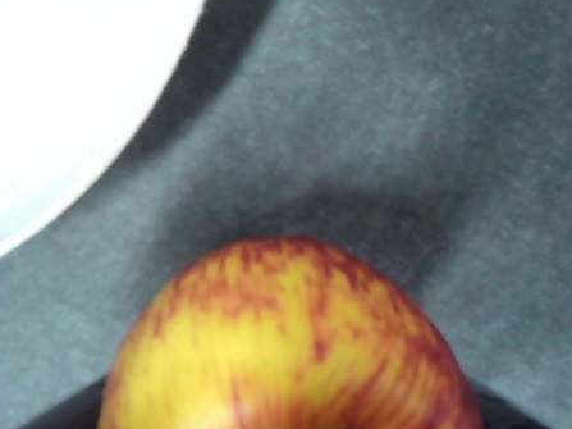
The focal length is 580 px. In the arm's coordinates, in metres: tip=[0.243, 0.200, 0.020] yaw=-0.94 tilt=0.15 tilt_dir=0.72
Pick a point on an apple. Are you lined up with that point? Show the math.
Apple: at (283, 391)
Going straight down, the gripper lands at: (286, 380)
Error right in the picture ~ 0.000 m
Error up in the picture ~ 0.021 m
Picture right, in the arm's axes = (cos(yaw), sin(yaw)) = (cos(-0.94), sin(-0.94)) = (0.590, -0.808)
Picture up, in the arm's axes = (-sin(yaw), cos(yaw)) = (0.808, 0.590)
Move = error right * picture right + error up * picture up = 0.000 * (0.590, -0.808) + 0.021 * (0.808, 0.590) = (0.017, 0.012) m
Goal = tip + move = (0.243, 0.200) + (0.017, 0.012) = (0.260, 0.212) m
Length of the move = sqrt(0.017**2 + 0.012**2) = 0.021 m
Lined up (within 0.02 m)? 0.021 >= 0.02, so no
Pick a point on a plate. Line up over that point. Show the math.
Plate: at (15, 72)
Going straight down, the gripper lands at: (286, 380)
Error right in the picture ~ -0.060 m
Error up in the picture ~ 0.067 m
Picture right, in the arm's axes = (cos(yaw), sin(yaw)) = (cos(-0.94), sin(-0.94)) = (0.590, -0.808)
Picture up, in the arm's axes = (-sin(yaw), cos(yaw)) = (0.808, 0.590)
Move = error right * picture right + error up * picture up = -0.060 * (0.590, -0.808) + 0.067 * (0.808, 0.590) = (0.019, 0.088) m
Goal = tip + move = (0.243, 0.200) + (0.019, 0.088) = (0.262, 0.288) m
Length of the move = sqrt(0.019**2 + 0.088**2) = 0.090 m
Lined up before moving (within 0.02 m)? 0.090 >= 0.02, so no
